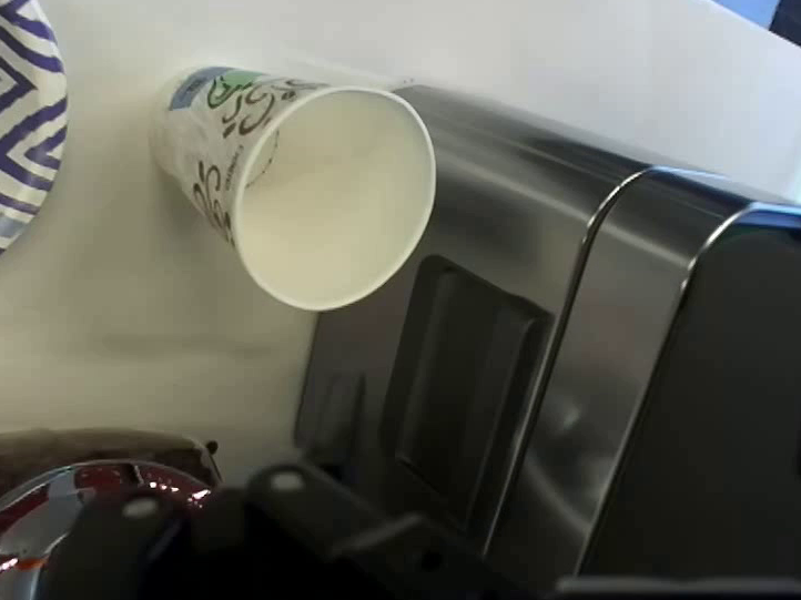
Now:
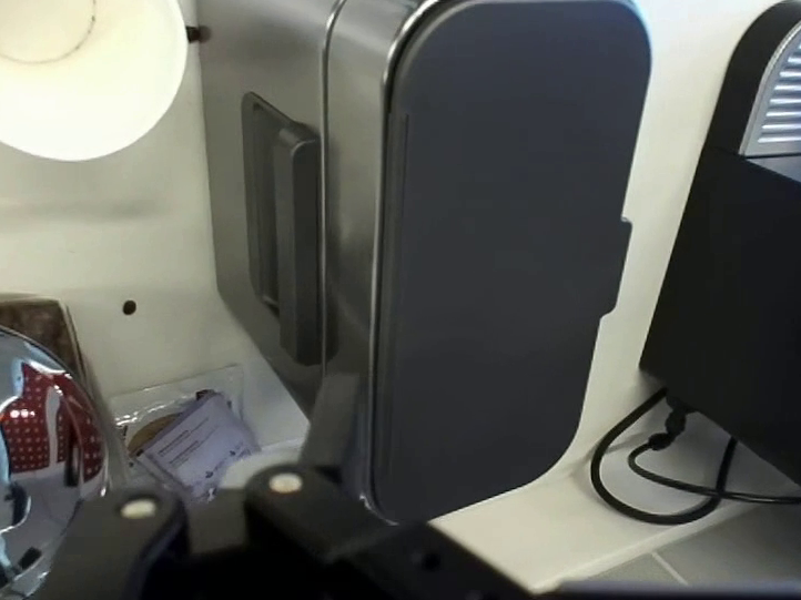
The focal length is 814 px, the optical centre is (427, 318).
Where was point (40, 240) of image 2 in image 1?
[149, 372]
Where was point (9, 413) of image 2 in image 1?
hidden
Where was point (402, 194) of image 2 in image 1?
[665, 386]
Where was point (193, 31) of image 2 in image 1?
hidden
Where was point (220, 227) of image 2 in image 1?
[324, 375]
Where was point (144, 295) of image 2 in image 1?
[227, 437]
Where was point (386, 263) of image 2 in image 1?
[629, 448]
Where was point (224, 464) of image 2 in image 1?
out of view
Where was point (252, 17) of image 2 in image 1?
[455, 189]
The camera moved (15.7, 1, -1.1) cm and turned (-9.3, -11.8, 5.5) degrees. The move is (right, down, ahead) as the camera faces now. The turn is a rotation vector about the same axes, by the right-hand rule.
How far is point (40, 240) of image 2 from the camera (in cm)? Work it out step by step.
Match in image 1: (149, 372)
Lens distortion: small
Corrected for the turn = (149, 372) rotated by (9.3, 11.8, -5.5) degrees = (326, 257)
Shift in x = 326 − 40 = 286 px
Pixels from centre = 326 − 427 = -101 px
Depth = (focal length × move right − pixels from centre × move ahead) ÷ shift = (814 × 15.7 − (-101) × (-1.1)) ÷ 286 = (12779.8 − 111.1) ÷ 286 = 12668.7 ÷ 286 = 44.3 cm
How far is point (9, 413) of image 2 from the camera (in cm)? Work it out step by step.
Match in image 1: hidden, so can't triangulate
Depth ≈ 33.8 cm
